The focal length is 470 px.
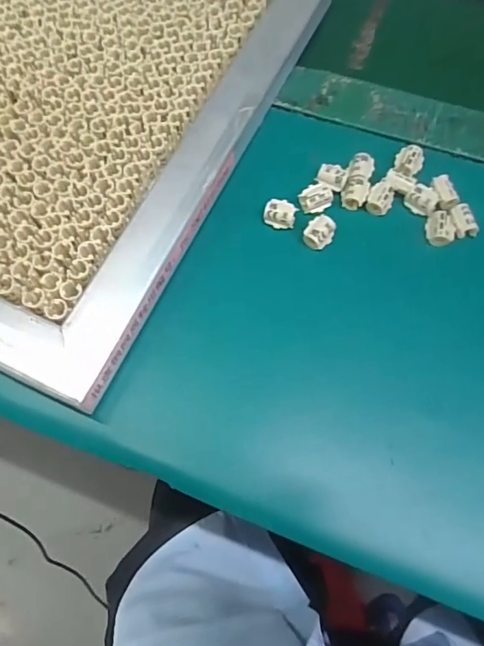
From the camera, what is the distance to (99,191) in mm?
341

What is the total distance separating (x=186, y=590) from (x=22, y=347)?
0.292 metres

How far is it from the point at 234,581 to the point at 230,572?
10 mm

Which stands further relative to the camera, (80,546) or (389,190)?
(80,546)

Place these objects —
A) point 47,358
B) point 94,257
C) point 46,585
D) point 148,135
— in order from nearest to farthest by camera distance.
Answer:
point 47,358 → point 94,257 → point 148,135 → point 46,585

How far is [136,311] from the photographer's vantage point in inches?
12.01

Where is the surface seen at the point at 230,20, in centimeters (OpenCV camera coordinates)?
(-1.0, -26.1, 40.7)

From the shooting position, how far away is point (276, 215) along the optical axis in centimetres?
34.4

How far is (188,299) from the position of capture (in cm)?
36.2

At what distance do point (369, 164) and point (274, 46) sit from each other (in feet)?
0.430

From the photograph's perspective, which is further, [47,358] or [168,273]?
[168,273]

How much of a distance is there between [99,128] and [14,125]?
6.7cm

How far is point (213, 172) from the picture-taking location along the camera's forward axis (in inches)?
13.45

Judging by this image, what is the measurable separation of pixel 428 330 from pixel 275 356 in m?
0.124

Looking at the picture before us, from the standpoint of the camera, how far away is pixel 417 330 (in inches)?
14.83

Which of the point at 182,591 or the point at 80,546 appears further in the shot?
the point at 80,546

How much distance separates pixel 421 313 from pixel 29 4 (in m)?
0.432

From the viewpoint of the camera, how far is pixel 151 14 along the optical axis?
41.2 cm

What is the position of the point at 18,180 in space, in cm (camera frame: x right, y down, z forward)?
(-16.3, -10.4, 34.5)

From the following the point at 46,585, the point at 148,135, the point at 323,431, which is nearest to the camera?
the point at 148,135

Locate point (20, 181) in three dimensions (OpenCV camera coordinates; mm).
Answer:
(-161, -103, 345)

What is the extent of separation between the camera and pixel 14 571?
91.3 centimetres

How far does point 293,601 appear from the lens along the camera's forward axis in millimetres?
442
